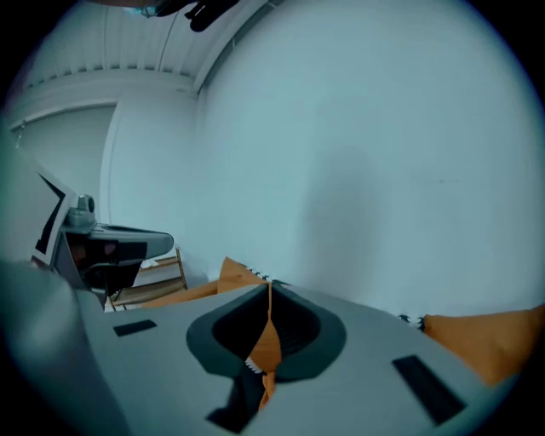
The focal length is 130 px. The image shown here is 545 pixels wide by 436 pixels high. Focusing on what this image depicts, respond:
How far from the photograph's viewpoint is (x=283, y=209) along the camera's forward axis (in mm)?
507

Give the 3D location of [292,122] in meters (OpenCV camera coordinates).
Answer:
(0.075, -0.378, 0.436)

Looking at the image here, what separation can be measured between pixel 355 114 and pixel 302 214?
0.368 metres

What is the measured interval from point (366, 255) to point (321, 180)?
0.877ft

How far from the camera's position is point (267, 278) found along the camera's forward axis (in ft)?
1.874

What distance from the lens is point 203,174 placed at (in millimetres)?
1031

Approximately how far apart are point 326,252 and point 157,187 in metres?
1.436

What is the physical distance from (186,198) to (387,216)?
1.469 meters

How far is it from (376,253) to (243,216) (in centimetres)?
61.4

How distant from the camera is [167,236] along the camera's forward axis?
0.482 ft

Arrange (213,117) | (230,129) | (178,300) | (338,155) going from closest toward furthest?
1. (338,155)
2. (178,300)
3. (230,129)
4. (213,117)

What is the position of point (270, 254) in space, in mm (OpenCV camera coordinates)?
(-14, 164, 570)

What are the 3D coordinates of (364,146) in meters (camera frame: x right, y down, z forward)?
(0.254, -0.202, 0.289)

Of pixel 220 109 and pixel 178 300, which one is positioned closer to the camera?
pixel 178 300

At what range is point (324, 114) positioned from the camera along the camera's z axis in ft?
1.144

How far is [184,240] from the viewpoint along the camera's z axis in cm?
110.5

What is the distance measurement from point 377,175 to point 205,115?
62.53 inches

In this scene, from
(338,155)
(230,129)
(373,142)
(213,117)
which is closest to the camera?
(373,142)

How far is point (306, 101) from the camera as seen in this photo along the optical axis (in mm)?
382

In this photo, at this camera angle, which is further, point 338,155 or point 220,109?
point 220,109

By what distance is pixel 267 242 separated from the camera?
22.77 inches

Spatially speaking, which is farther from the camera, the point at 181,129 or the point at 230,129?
the point at 181,129

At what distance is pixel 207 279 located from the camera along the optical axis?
114.0 cm
